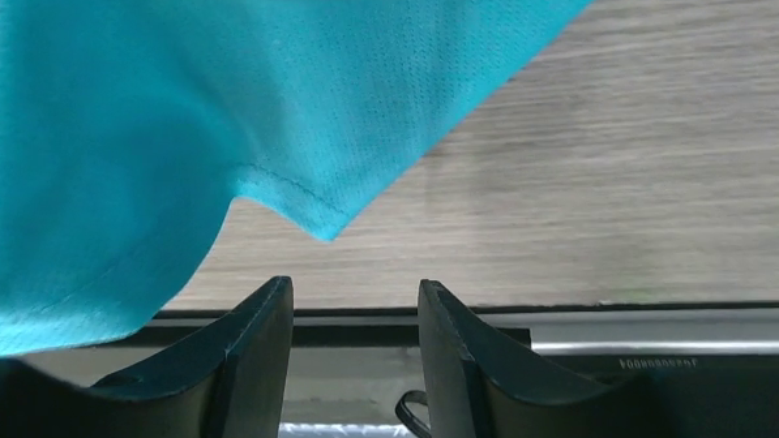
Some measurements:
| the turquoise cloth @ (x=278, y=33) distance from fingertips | 73 mm |
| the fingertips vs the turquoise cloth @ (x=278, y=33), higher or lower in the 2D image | lower |
